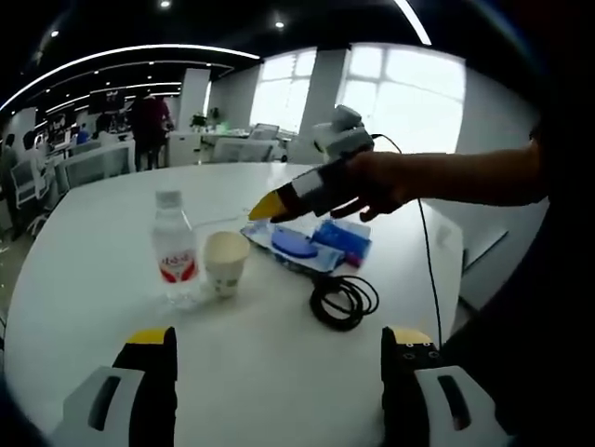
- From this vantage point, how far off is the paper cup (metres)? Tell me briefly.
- Looking through the camera, the paper cup is about 0.251 metres away.
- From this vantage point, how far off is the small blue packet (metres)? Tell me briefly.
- Looking through the camera, the small blue packet is about 0.457 metres away.
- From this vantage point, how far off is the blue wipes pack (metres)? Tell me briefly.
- Looking through the camera, the blue wipes pack is about 0.412 metres away.
